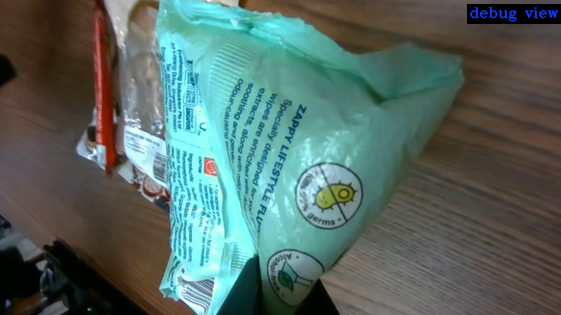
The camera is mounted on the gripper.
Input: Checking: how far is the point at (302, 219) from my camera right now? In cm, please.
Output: 6.8 centimetres
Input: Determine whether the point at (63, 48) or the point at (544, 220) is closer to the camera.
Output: the point at (544, 220)
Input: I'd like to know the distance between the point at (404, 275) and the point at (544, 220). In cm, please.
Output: 7.9 centimetres
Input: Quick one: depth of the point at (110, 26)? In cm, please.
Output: 24.2 centimetres
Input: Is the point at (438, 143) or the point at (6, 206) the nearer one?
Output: the point at (438, 143)
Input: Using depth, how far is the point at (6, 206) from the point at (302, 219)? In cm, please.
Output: 71.2 centimetres
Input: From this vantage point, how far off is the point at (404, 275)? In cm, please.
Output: 19.0 centimetres
